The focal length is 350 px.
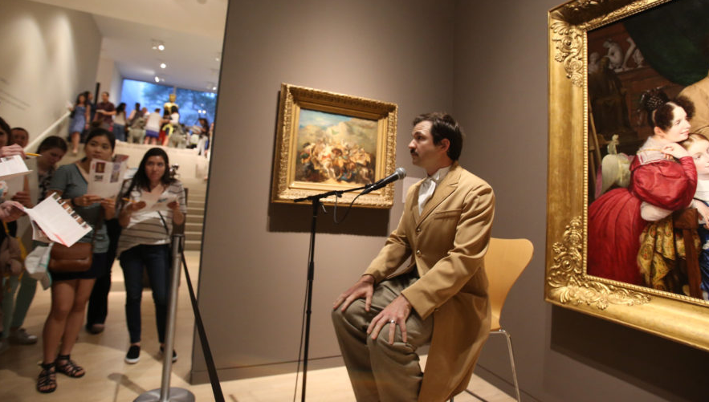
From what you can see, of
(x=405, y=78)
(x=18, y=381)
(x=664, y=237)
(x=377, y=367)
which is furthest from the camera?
(x=405, y=78)

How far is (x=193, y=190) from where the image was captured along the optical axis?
8.65m

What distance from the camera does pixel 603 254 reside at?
6.78 feet

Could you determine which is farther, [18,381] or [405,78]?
[405,78]

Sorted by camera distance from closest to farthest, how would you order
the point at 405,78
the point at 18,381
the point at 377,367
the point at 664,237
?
the point at 377,367, the point at 664,237, the point at 18,381, the point at 405,78

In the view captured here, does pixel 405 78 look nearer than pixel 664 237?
No

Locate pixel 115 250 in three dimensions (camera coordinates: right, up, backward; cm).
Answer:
(-208, -43, -295)

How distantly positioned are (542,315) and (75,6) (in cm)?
789

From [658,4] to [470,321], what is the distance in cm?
191

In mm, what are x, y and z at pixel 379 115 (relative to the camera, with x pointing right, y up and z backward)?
(206, 738, -3016)

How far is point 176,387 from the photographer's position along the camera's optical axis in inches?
89.7

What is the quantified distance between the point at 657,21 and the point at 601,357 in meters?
1.85

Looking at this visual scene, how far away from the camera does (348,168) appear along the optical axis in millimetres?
2887

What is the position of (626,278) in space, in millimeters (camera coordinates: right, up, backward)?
(1456, -417, -1959)

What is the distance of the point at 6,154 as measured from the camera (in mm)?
1472

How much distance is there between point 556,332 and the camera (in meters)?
2.32

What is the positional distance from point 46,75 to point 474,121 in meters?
7.87

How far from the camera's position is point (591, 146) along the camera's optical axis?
217cm

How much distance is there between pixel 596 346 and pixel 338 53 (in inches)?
107

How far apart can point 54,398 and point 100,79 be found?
12.2 m

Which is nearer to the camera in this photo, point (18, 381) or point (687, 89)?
point (687, 89)

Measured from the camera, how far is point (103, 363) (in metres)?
2.56

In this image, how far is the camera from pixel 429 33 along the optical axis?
3345 mm
